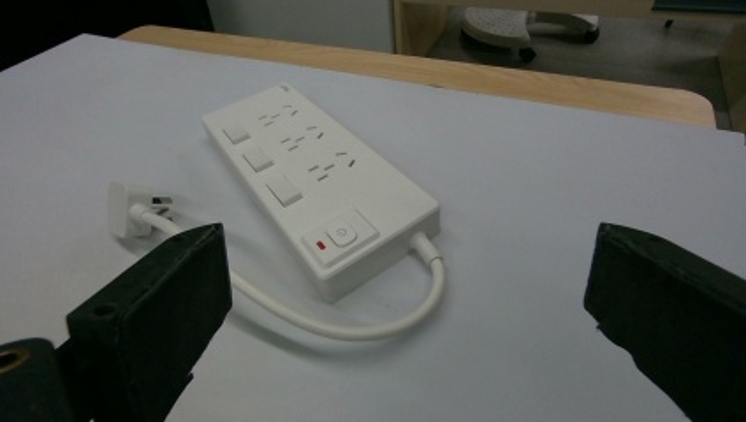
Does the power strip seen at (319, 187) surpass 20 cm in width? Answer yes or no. No
